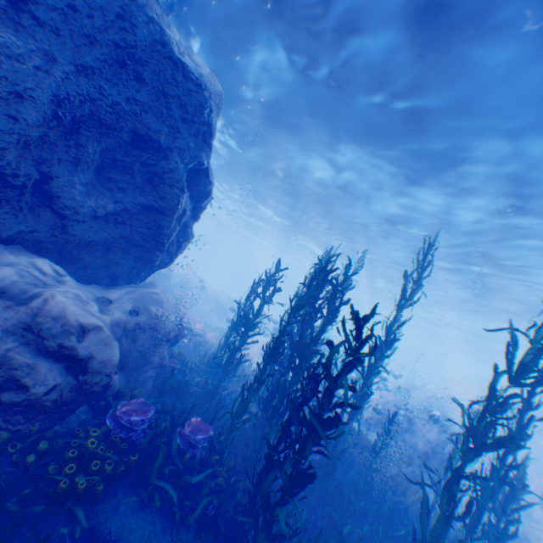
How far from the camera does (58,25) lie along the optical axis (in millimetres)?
5332

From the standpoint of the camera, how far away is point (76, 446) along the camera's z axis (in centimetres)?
518

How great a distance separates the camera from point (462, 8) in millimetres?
6152

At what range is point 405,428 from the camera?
22672 millimetres

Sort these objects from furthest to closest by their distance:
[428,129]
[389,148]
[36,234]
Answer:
[389,148] > [428,129] > [36,234]

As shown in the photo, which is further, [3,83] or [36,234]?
[36,234]

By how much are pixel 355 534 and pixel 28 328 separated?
838 cm

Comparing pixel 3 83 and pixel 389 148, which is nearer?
pixel 3 83

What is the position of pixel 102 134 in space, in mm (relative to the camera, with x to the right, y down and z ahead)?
(-4067, -3292, 6523)

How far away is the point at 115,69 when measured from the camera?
20.0 ft

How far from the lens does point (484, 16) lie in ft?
20.0

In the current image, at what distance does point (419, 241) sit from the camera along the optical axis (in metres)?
17.9

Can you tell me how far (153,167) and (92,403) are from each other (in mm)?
6313

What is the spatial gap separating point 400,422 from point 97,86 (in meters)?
19.9

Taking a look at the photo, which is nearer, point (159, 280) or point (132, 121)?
point (132, 121)

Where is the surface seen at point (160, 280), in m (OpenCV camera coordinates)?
(-8.21, 0.66, 20.14)

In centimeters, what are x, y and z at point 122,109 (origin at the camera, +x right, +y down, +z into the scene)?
(-354, -384, 645)

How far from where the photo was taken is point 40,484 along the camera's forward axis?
15.1 ft

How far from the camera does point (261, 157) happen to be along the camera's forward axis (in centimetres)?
1784

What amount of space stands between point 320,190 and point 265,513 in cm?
1675

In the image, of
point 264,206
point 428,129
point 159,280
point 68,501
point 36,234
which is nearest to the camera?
point 68,501

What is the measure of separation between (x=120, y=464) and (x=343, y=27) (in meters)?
12.1

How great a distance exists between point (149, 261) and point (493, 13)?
1090 centimetres
